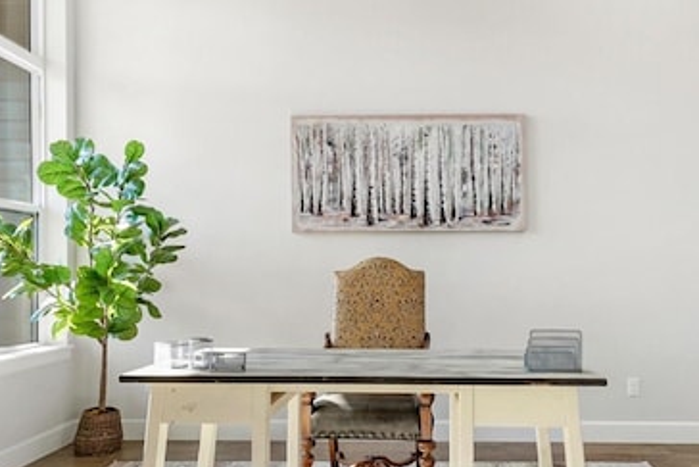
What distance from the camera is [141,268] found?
437 centimetres

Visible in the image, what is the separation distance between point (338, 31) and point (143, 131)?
136 centimetres

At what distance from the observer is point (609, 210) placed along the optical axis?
468 centimetres

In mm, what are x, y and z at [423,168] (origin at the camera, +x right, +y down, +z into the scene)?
(447, -393, 4712)

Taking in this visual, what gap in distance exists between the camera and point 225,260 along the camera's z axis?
4822 mm

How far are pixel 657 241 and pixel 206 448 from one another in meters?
2.97

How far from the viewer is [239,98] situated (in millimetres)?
4864

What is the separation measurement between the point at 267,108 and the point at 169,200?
82cm

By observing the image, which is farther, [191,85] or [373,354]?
[191,85]

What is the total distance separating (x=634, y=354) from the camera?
183 inches

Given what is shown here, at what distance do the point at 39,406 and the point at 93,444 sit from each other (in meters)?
0.38

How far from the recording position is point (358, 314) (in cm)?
393

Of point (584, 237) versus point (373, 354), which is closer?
point (373, 354)

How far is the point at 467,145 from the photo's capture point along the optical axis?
4.70 meters

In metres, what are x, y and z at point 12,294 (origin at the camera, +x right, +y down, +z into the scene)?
(-1.68, 0.31, 3.99)

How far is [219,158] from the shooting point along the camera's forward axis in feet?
15.9

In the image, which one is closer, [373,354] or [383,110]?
[373,354]

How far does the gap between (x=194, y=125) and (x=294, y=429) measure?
2.28 metres

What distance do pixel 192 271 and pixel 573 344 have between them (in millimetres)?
2883

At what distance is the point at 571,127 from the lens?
4.72 metres

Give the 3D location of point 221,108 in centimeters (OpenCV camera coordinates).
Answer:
(-78, -77, 486)
